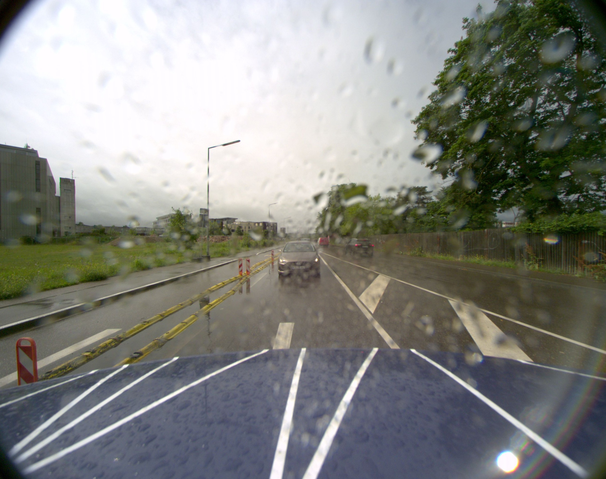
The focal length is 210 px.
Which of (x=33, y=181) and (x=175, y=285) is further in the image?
(x=33, y=181)

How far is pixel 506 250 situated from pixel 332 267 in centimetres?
934

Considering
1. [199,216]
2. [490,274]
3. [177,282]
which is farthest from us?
[199,216]

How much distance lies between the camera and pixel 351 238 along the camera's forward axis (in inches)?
1570

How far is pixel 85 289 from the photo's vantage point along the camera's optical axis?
691cm

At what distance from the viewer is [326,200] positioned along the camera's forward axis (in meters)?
54.2

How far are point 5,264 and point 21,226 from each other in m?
67.9

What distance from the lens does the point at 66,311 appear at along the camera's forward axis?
4.97 metres

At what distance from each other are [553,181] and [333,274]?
59.6ft

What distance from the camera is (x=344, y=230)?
1289 inches

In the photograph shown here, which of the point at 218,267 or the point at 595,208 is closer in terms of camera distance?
the point at 218,267

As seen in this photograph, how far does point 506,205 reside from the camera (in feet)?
60.4

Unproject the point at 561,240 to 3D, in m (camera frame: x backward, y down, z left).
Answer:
(-9.16, -0.08, -11.09)

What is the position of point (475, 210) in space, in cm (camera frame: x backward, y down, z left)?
(-2116, -314, -1704)

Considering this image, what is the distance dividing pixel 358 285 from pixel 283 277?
2858 mm

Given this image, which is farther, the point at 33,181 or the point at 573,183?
the point at 33,181

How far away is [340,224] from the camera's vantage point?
39721mm

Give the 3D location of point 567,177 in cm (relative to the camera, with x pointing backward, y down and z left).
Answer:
(-1633, -493, -2019)

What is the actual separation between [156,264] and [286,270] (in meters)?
7.65

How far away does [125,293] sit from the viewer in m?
6.49

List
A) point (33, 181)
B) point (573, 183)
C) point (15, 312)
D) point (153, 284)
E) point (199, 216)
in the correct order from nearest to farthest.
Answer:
point (15, 312) → point (153, 284) → point (199, 216) → point (573, 183) → point (33, 181)

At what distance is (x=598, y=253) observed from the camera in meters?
8.11

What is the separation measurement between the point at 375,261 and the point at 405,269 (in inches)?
126
